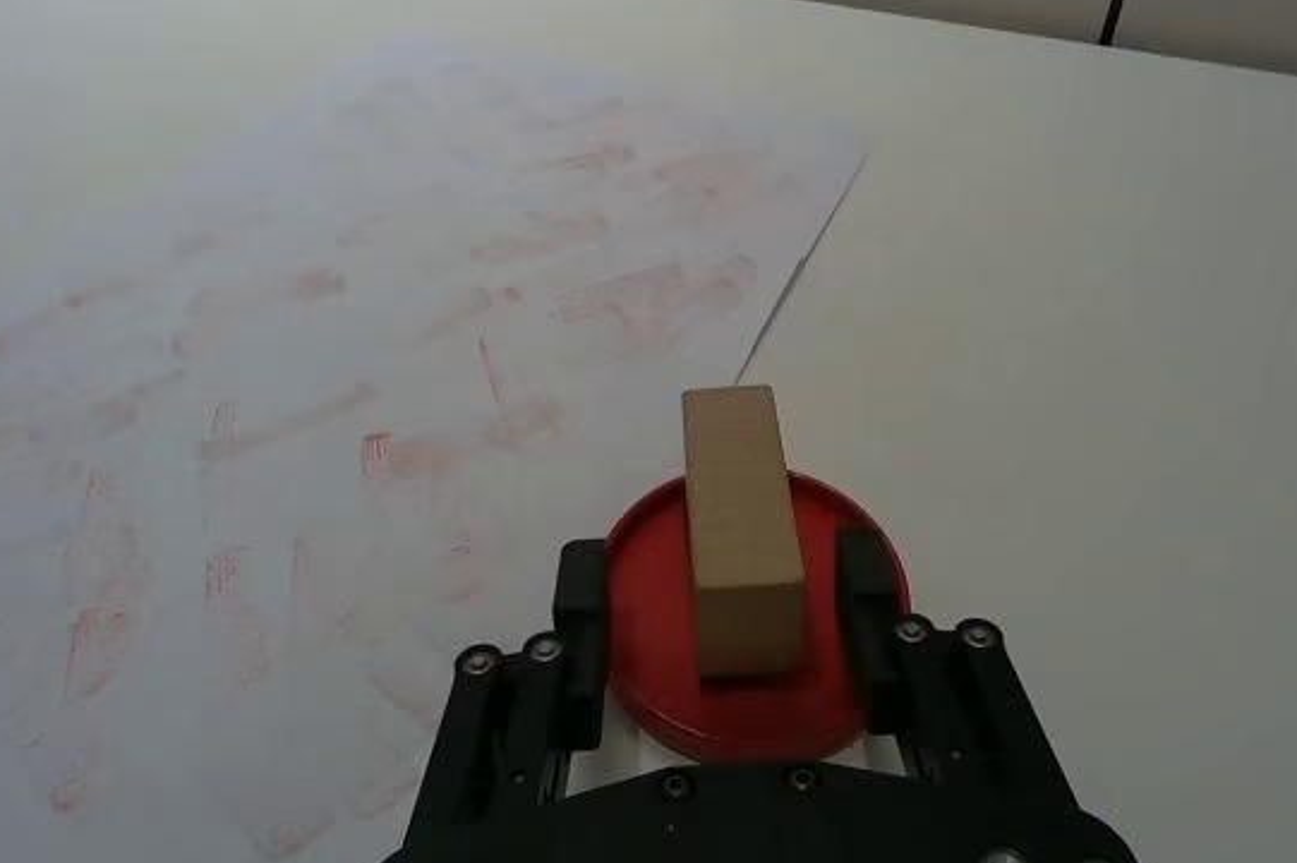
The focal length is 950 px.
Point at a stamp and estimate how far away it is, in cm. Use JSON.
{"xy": [744, 516], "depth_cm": 16.9}
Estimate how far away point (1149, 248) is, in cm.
28.6
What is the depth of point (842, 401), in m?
0.24
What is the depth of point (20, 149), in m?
0.32
